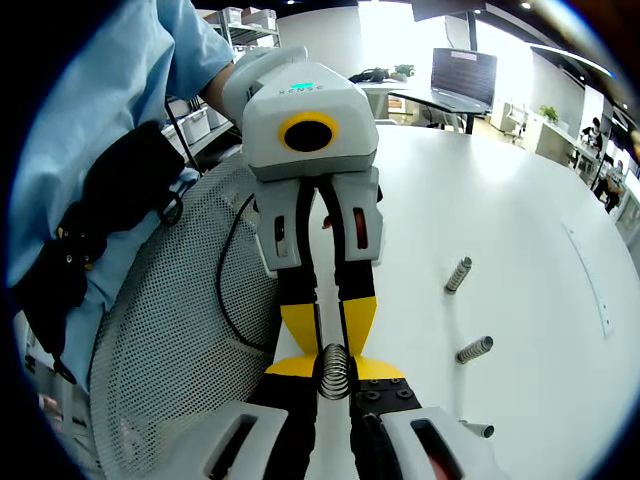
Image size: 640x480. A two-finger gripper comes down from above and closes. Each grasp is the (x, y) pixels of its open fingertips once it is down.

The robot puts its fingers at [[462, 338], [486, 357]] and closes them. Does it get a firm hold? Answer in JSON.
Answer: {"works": true}

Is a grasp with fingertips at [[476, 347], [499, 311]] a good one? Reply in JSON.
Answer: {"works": false, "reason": "finger_hits_object"}

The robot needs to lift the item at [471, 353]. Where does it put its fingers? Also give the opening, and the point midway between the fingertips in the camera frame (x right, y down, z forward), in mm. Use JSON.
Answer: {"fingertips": [[466, 334], [479, 367]], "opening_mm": 38, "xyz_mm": [138, 92, 155]}

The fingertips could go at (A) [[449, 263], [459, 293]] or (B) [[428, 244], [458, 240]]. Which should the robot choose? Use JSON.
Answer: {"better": "A", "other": "misses"}

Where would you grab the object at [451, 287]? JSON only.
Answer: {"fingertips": [[445, 267], [470, 285]]}

